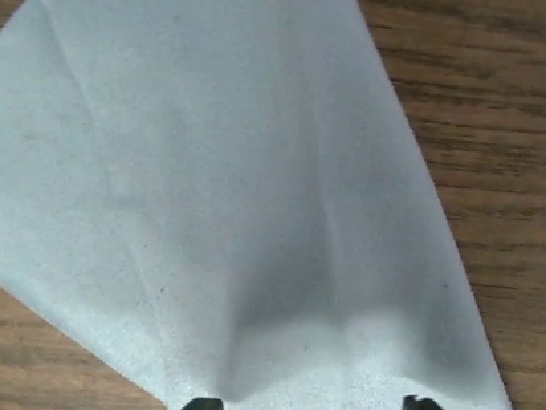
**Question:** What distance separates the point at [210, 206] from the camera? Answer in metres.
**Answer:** roughly 0.10 metres

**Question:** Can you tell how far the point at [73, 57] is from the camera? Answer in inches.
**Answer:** roughly 4 inches

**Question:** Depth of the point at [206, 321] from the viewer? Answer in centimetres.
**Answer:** roughly 11 centimetres

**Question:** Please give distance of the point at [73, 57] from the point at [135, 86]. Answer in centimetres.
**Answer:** roughly 1 centimetre

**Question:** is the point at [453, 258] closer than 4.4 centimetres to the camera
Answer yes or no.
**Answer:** no

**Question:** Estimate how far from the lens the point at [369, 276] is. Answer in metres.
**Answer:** roughly 0.10 metres

